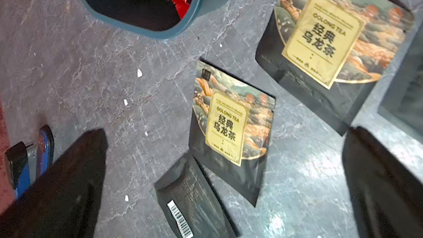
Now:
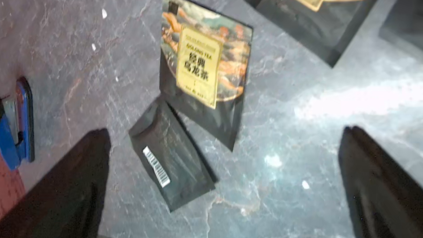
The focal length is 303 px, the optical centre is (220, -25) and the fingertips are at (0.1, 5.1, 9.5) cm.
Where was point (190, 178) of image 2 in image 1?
[213, 232]
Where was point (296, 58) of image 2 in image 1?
[312, 125]
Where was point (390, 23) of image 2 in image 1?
[385, 103]
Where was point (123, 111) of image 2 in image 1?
[149, 164]
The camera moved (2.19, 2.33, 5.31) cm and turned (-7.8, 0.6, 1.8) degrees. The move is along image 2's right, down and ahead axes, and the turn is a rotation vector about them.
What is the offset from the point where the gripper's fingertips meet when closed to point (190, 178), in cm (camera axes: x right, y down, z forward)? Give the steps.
In image 1: (213, 232)
Lens distortion: small
Without the rotation = (213, 232) rotated by (7.8, -0.6, -1.8) degrees = (217, 168)
Disparity in x = 217 - 190 = 27 px
Pixels from centre = 217 - 220 = -3 px
Depth = (focal length * move right - pixels from centre * move ahead) / disparity = (303 * 2.19 - (-3) * 5.31) / 27 = (663.57 - (-15.93)) / 27 = 679.5 / 27 = 25.2 cm
Right of the camera ≈ -2.5 cm
Down from the camera ≈ 15.7 cm
Offset = (right, down, depth) - fingertips = (-2.5, 15.7, 25.2) - (0.1, 5.1, 9.5) = (-2.6, 10.6, 15.7) cm
Between the fingers? no
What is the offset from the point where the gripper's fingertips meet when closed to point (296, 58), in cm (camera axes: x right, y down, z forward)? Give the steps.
In image 1: (312, 125)
Lens distortion: small, but non-square pixels can throw off triangulation
Depth ≈ 17.6 cm
Right of the camera ≈ 4.4 cm
Down from the camera ≈ 4.5 cm
Offset = (right, down, depth) - fingertips = (4.4, 4.5, 17.6) - (0.1, 5.1, 9.5) = (4.3, -0.6, 8.1) cm
Between the fingers? no
